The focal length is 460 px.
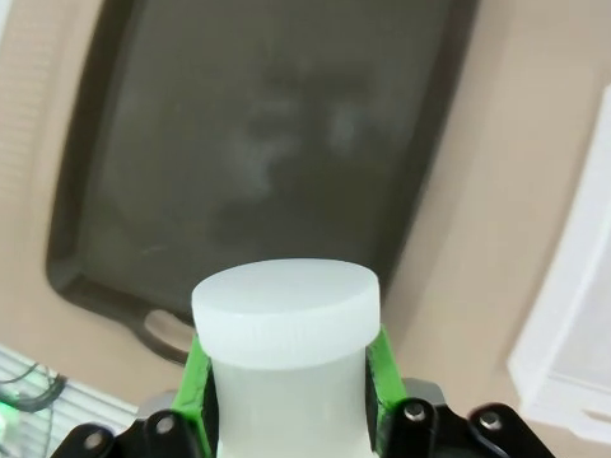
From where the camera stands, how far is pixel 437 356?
388mm

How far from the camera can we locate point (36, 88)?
0.36 metres

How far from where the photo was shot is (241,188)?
0.37m

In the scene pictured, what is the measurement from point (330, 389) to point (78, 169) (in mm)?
322

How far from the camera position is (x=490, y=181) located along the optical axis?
1.168 ft

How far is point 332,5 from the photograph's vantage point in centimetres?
33.6

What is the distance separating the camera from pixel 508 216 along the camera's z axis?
0.36m

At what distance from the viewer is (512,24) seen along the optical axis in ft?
1.08

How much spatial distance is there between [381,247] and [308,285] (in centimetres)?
23.8

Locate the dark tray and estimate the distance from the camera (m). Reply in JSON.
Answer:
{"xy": [270, 115], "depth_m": 0.356}

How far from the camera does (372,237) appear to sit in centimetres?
36.9

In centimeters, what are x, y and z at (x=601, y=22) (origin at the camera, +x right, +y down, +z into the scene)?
(26.3, -18.6, 32.1)

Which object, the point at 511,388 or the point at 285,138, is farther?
the point at 511,388

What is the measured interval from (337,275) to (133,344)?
32.6 centimetres

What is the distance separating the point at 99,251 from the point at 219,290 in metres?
0.30

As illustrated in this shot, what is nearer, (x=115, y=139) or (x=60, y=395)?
(x=115, y=139)

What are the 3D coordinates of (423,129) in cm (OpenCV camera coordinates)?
(9.2, -7.8, 34.6)

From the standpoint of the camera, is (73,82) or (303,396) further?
(73,82)
